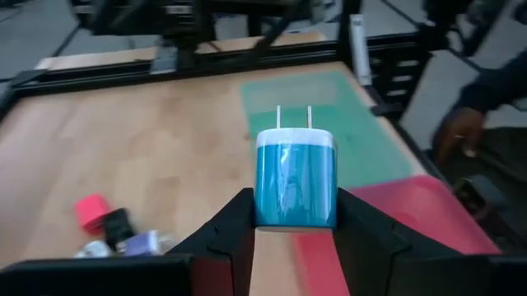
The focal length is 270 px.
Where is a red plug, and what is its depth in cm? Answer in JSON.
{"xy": [92, 208], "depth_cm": 33.6}
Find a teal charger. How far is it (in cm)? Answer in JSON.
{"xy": [295, 188], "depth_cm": 8.9}
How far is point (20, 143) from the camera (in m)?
0.47
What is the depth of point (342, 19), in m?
0.58
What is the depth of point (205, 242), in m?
0.06
